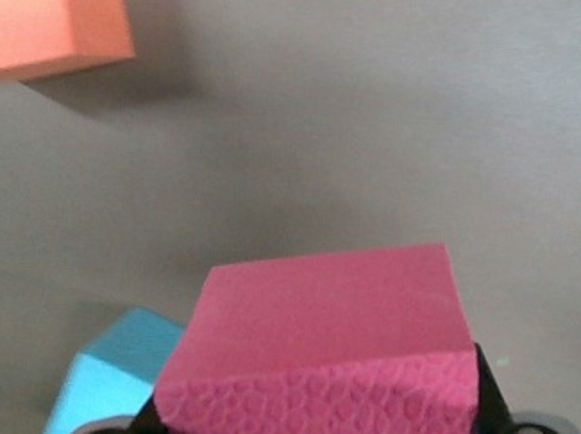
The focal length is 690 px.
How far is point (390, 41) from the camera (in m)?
0.32
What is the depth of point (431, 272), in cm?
16.0
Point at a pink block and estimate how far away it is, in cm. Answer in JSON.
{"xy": [317, 390], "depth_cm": 12.2}
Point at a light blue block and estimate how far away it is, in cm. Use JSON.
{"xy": [111, 377], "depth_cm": 28.2}
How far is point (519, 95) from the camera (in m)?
0.32
